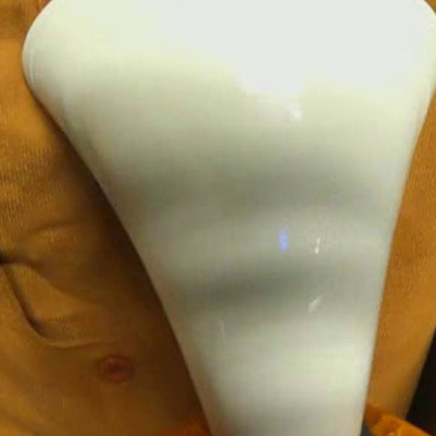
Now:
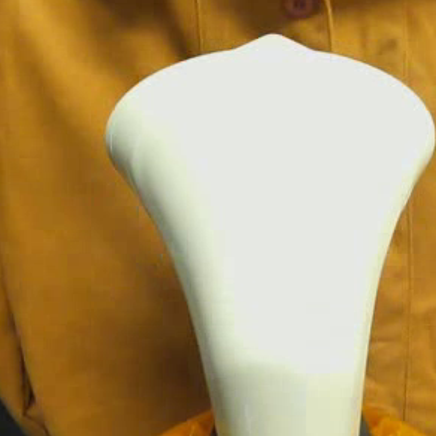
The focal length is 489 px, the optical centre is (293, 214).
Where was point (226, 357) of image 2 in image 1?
moved
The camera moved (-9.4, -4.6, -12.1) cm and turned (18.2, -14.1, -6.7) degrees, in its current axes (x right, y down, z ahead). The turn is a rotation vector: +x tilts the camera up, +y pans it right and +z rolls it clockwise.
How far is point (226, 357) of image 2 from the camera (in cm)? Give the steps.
Same point in image 1: it moved, so can't triangulate
Depth ≈ 10.4 cm
